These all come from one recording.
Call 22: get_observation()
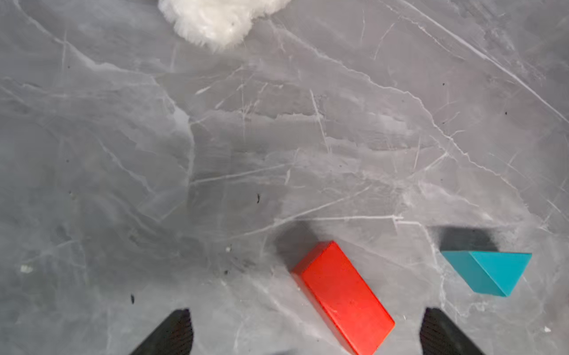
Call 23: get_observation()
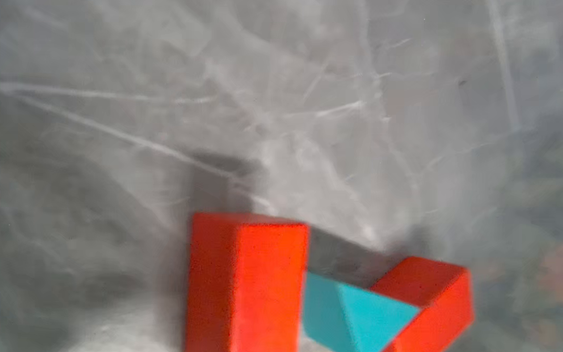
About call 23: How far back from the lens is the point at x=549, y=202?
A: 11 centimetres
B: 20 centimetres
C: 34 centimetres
C
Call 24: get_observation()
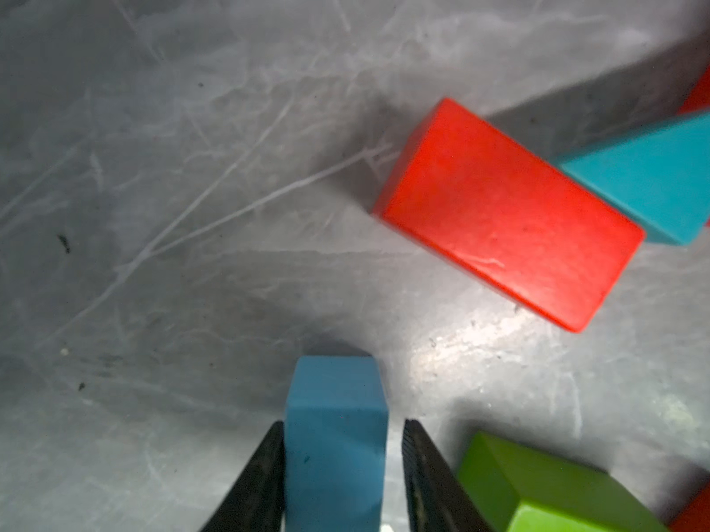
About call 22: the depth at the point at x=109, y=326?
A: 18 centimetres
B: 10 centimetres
A
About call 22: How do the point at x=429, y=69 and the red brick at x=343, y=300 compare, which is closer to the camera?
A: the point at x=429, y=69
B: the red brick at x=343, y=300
B
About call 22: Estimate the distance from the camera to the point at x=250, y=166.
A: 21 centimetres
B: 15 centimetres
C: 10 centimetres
A
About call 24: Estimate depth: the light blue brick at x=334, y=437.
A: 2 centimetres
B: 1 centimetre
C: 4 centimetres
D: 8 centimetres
D
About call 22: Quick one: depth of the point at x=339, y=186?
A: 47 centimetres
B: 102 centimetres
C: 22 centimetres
C
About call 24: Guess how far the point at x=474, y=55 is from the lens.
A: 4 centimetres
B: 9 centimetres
B
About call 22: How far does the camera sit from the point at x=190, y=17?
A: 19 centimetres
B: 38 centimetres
A
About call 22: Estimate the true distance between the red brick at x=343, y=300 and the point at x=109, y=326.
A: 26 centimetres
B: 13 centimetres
B
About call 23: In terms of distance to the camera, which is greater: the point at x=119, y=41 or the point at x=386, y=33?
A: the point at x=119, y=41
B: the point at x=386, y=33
B
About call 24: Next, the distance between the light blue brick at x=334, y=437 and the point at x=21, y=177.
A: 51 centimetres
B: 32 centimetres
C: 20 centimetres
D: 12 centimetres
D
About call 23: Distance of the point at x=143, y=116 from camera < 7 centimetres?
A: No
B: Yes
A
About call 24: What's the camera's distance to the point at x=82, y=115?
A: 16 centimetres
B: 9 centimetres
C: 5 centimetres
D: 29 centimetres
B
